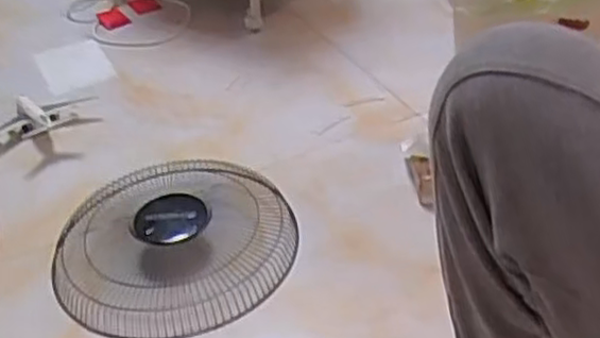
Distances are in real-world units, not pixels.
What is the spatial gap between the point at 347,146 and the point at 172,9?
646mm

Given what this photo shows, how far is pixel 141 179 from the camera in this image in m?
1.128

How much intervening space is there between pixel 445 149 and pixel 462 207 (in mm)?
38

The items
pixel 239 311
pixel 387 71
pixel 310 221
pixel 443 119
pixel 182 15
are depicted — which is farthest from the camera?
pixel 182 15

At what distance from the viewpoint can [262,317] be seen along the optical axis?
90.8 cm

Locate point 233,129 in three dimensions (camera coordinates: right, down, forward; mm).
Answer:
(-109, -65, 1241)

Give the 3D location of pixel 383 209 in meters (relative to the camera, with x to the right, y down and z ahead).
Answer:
(0.116, 0.056, 1.046)

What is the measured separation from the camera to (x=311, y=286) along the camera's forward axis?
0.948 meters

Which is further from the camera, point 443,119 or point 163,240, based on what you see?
point 163,240

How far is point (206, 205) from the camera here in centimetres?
103.6

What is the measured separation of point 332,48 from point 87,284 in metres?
0.691

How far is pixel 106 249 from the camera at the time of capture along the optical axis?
3.229 ft

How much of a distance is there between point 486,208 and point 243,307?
0.533 meters

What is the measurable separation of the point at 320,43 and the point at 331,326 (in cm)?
74.3

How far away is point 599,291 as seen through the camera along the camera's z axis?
40.3cm

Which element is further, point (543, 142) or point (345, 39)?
point (345, 39)

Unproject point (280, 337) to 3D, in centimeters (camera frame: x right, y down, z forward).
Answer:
(-2.2, 19.4, 87.9)

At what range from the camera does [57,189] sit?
119.2 cm

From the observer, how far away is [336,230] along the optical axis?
3.339 ft

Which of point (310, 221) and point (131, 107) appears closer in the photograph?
point (310, 221)

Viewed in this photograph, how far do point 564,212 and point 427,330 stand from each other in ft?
1.603

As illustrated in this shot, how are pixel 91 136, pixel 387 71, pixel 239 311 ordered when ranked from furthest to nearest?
pixel 387 71 > pixel 91 136 > pixel 239 311

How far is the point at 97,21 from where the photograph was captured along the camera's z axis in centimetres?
153.9
